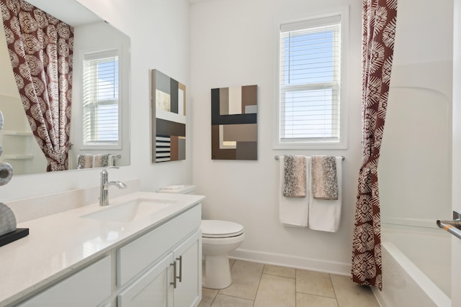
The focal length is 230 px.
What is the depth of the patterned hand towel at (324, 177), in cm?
202.7
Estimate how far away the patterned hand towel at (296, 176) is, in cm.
211.1
